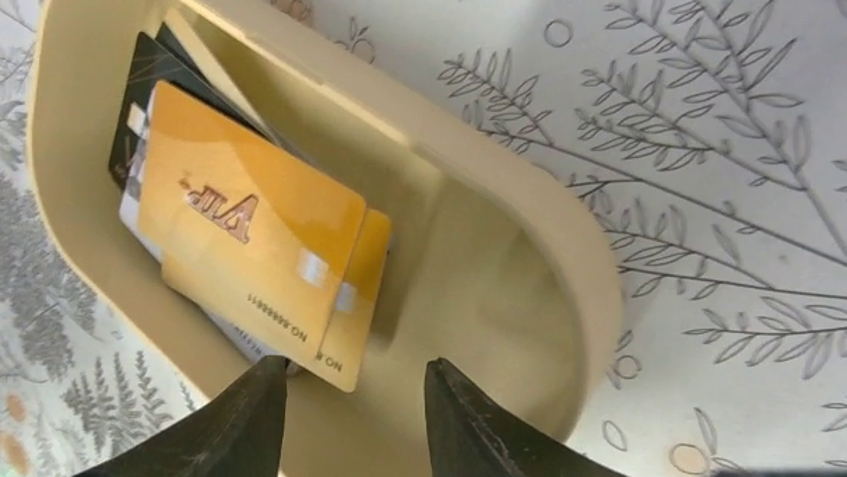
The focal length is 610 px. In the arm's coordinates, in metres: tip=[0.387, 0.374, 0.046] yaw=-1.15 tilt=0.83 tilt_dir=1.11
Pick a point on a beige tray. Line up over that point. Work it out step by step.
Beige tray: pixel (498, 302)
Where the gripper would land: (423, 331)
Gap right in the picture ≈ 0.022 m
Gap up in the picture ≈ 0.012 m
Picture right, in the arm's axes = (cos(yaw), sin(yaw)) = (cos(-1.15), sin(-1.15)) = (0.408, -0.913)
Picture up, in the arm's axes = (-sin(yaw), cos(yaw)) = (0.913, 0.408)
Move = gap right × picture right + gap up × picture up = 0.022 × (0.408, -0.913) + 0.012 × (0.913, 0.408) = (0.020, -0.015) m
Goal = tip + move = (0.387, 0.374) + (0.020, -0.015) = (0.407, 0.359) m
Length of the move = √(0.020² + (-0.015)²) = 0.025 m
Already lined up (within 0.02 m)? 0.025 ≥ 0.02, so no
